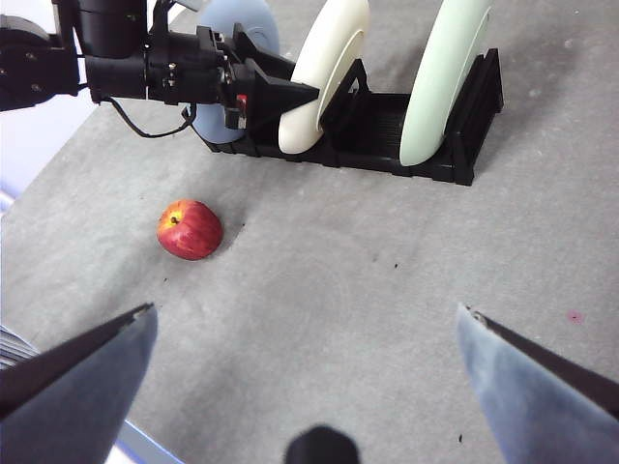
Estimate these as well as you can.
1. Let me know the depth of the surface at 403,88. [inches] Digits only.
22.6
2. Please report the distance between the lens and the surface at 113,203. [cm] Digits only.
69.4
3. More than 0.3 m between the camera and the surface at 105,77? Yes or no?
Yes.
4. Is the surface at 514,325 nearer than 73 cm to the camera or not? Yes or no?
Yes.
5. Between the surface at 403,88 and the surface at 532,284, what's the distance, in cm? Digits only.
31.5
